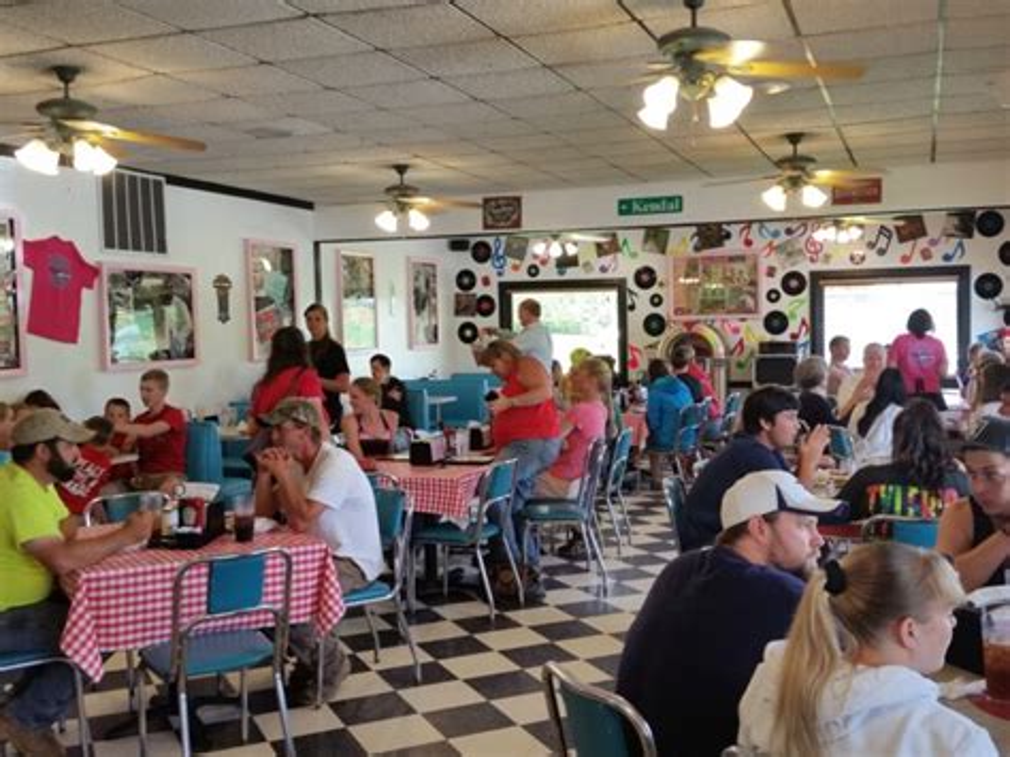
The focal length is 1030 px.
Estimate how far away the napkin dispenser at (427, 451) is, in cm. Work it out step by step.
Edges: (409, 449), (445, 449)
Physical size ~ 20.7 cm
Apparent size = 445 - 409 = 36 px
Distance from the camera = focal length * physical size / apparent size = 1030 * 20.7 / 36 = 592.2 cm
